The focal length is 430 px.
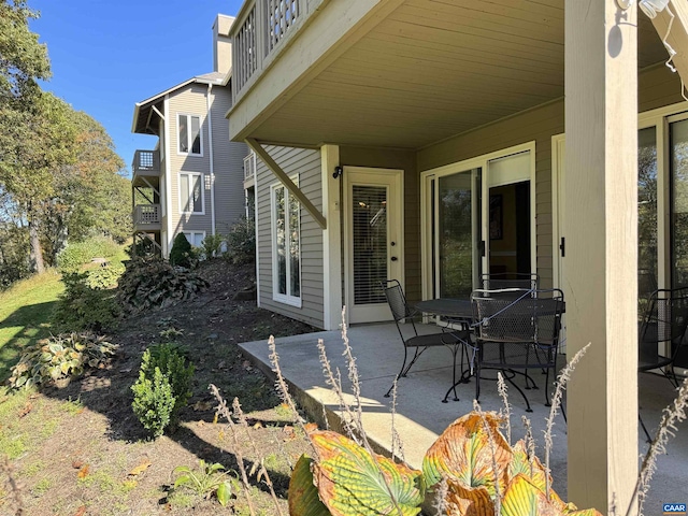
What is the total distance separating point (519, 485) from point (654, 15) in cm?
142

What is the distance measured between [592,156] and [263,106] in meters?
3.36

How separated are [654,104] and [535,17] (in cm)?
150

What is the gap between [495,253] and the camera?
483 centimetres

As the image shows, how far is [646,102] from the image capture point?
3334 mm

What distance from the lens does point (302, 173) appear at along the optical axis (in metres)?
6.46

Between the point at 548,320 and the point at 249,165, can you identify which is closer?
the point at 548,320

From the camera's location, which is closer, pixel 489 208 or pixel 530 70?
pixel 530 70

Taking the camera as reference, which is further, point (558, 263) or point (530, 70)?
point (558, 263)

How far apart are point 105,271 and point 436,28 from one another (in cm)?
1347

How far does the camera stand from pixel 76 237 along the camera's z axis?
2106 centimetres

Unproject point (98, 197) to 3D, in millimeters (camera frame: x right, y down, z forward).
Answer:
(-11809, -2920, 20844)

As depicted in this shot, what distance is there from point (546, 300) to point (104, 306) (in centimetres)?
571

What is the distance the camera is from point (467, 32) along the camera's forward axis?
2639 millimetres

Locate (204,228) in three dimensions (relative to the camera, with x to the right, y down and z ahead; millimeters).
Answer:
(-5434, -1154, 16922)

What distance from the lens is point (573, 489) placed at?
4.07 feet

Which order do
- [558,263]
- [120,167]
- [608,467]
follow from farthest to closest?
[120,167]
[558,263]
[608,467]

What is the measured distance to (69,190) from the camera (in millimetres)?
19578

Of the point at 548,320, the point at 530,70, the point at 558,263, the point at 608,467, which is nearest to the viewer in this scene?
the point at 608,467

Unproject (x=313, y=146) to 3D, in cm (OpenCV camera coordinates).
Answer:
(-41, -149, 579)

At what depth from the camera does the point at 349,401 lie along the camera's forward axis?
316cm

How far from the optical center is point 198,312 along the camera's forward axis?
7781mm

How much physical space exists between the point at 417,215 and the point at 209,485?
179 inches
